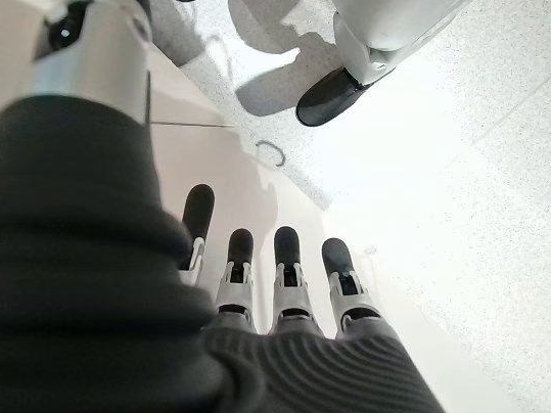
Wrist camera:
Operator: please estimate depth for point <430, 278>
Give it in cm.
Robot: 63.8
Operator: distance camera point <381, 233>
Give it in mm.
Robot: 624
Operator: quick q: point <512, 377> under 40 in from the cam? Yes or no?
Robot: yes
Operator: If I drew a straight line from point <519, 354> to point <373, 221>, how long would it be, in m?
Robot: 0.351
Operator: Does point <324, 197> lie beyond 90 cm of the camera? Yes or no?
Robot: no
